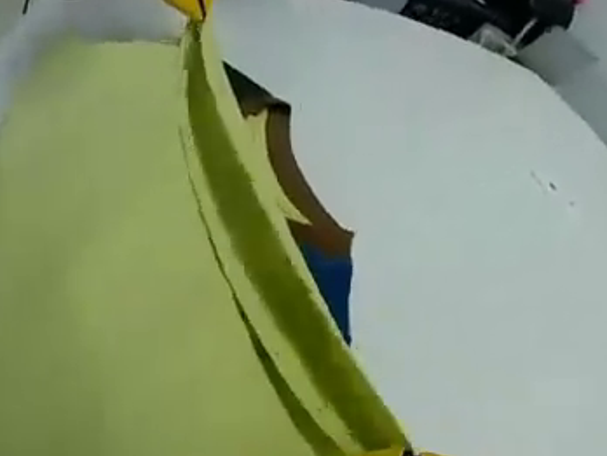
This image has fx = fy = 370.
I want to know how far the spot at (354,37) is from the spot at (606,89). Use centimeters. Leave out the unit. 234.0
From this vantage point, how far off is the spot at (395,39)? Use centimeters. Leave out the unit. 49.9
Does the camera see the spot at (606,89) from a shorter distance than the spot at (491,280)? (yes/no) No
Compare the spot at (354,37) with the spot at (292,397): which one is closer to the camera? spot at (292,397)
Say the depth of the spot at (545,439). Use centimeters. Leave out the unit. 14.7
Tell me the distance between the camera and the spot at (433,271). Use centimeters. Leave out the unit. 20.8
